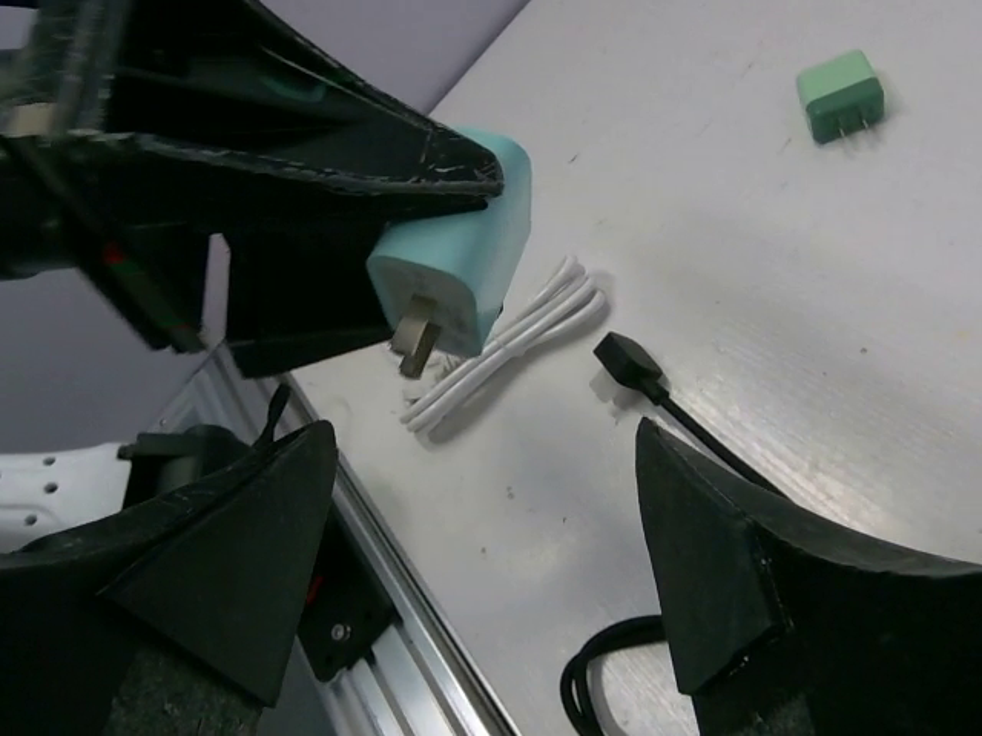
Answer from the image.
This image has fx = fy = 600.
In this image, the depth of the small teal charger at 458,246 is roughly 134 mm.
The lateral move that lines the hand up with the small teal charger at 458,246 is 5 mm to the left.
